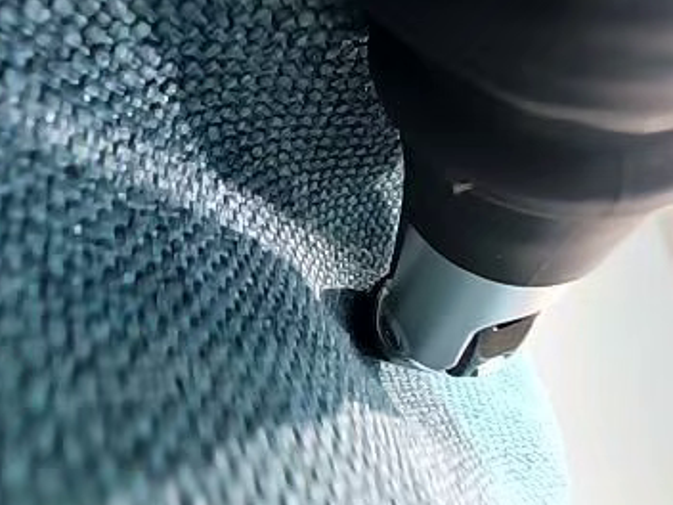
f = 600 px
Prompt: i need the depth for point (x=203, y=199)
Report lengths in centimetres. Roughly is fine.
Response: 7 cm.

Prompt: What is the distance between the camera and point (x=180, y=400) (centimetres)? Roughly is fine.
Response: The camera is 7 cm from point (x=180, y=400).

Prompt: Can you estimate how far point (x=452, y=243) is from point (x=354, y=29) (centimetres)? Roughly is fine.
Response: Just about 3 cm.

Prompt: At what distance from the camera does point (x=354, y=29) appear (centimetres)? Roughly is fine.
Response: Estimated at 7 cm.

Prompt: distance from camera to point (x=505, y=171) (centimetres)? Roughly is fine.
Response: Its depth is about 7 cm.

Prompt: What is the distance between the camera and point (x=12, y=257) (centimetres)? Roughly is fine.
Response: 6 cm or so.

